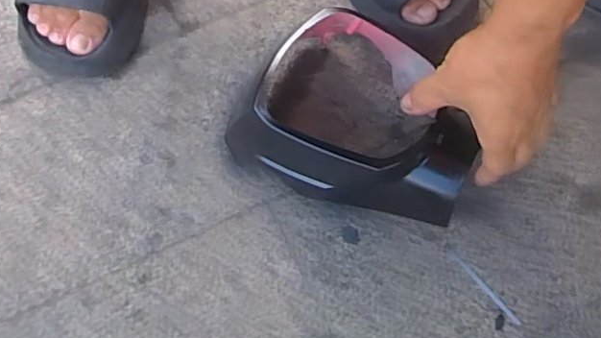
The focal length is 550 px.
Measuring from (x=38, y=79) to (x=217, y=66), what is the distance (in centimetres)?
16.9

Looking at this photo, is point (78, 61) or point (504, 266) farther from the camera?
point (78, 61)

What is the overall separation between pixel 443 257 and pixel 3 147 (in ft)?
1.324

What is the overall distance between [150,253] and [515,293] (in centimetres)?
30.8

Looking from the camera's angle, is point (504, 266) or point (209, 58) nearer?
point (504, 266)

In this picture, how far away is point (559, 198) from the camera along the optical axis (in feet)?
1.596

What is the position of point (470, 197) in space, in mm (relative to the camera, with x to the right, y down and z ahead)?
(154, 25, 490)

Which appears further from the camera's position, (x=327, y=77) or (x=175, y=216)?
(x=327, y=77)

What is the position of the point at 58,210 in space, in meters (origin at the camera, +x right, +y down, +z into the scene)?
(-0.209, 0.036, 0.485)

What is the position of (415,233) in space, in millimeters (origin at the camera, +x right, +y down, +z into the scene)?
(99, 56, 473)

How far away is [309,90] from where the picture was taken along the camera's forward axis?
52.9 cm

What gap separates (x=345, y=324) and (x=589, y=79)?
343 mm

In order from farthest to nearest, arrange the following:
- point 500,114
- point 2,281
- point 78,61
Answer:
point 78,61 > point 2,281 > point 500,114

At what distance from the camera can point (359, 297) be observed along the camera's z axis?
45.5 centimetres

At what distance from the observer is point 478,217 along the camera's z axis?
0.482m

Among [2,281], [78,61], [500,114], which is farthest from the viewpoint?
[78,61]

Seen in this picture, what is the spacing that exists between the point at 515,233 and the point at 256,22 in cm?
32.2

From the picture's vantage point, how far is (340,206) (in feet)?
1.594

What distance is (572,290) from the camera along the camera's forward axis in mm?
455

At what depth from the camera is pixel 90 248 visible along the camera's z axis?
472 mm

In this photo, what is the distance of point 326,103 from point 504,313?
0.244m

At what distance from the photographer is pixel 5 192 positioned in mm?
491

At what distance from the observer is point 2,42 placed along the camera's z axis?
55.2cm
